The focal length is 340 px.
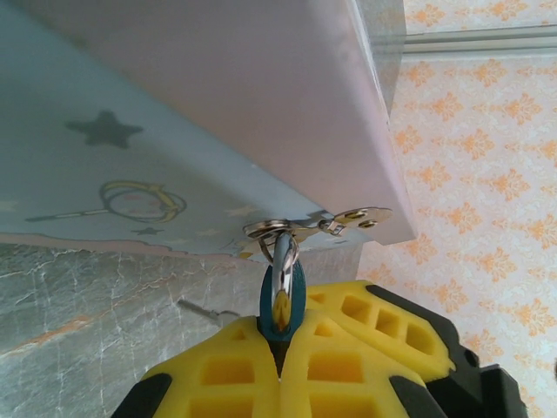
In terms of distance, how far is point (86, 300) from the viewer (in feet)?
0.472

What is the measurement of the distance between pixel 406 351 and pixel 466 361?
2.8 centimetres

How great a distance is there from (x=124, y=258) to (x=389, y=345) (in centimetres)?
11.8

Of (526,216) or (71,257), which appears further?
(526,216)

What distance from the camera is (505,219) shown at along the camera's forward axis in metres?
0.595

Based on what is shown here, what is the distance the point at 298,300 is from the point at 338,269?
1.389ft

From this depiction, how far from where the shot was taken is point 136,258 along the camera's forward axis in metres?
0.164

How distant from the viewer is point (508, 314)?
568 millimetres

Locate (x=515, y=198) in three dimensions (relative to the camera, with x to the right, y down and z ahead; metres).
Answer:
(0.423, -0.019, 0.593)

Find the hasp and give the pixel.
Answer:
(270, 228)

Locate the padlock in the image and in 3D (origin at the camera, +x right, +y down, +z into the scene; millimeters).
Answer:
(298, 292), at (6, 21, 87)

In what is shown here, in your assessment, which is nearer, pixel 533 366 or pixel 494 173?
pixel 533 366

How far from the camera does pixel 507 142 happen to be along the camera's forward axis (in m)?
0.614

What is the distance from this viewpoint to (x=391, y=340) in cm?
11.7

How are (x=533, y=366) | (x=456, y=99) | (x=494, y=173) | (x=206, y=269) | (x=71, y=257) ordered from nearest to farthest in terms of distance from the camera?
(x=71, y=257) → (x=206, y=269) → (x=533, y=366) → (x=494, y=173) → (x=456, y=99)

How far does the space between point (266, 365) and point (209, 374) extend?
0.012 m

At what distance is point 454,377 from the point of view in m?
0.113

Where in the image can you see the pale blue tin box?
(174, 149)

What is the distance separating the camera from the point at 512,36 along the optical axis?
618 mm

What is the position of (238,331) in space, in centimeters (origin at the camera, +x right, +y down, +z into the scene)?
(-0.9, 3.0, 8.3)
